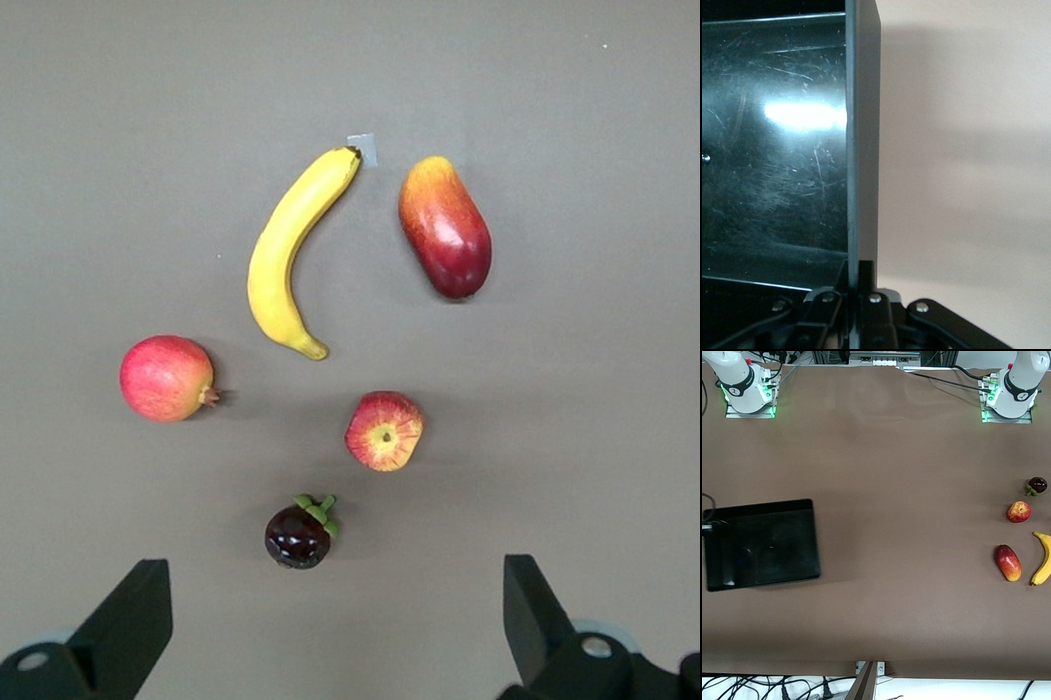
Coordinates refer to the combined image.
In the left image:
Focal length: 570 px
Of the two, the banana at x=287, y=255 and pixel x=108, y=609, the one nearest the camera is pixel x=108, y=609.
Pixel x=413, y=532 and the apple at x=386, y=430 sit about 138 mm from each other.
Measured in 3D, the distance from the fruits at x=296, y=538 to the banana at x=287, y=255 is 254 mm.
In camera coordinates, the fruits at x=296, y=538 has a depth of 514 mm.
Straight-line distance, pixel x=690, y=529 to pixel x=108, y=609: 577 mm.
